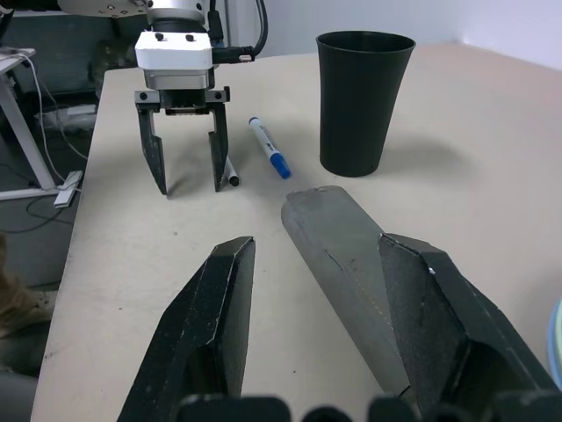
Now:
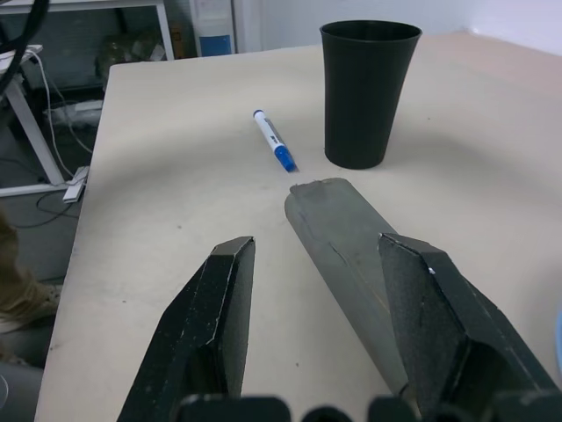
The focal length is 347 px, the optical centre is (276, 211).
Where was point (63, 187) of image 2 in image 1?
[54, 192]
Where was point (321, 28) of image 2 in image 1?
[317, 38]
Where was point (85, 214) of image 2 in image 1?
[80, 220]
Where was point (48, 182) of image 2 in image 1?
[39, 186]
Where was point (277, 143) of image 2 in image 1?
[272, 151]
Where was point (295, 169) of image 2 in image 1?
[291, 176]
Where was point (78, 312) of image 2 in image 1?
[73, 319]
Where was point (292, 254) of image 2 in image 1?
[289, 261]
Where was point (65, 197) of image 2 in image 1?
[56, 202]
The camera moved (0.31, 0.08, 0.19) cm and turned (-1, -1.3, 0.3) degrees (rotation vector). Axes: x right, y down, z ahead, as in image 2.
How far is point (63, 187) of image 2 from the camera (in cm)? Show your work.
In image 1: (54, 192)
Lens distortion: small
With the camera's turn undone = (54, 192) rotated by (1, 1.3, -0.3) degrees = (65, 187)
Shift in x = 65 - 63 = 2 px, too small to triangulate
Depth by eye ~ 139.4 cm
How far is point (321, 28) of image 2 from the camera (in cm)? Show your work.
In image 1: (317, 38)
Lens distortion: small
With the camera's turn undone = (317, 38) rotated by (1, 1.3, -0.3) degrees = (324, 30)
Shift in x = 324 - 321 = 3 px, too small to triangulate
Depth by eye ~ 28.6 cm
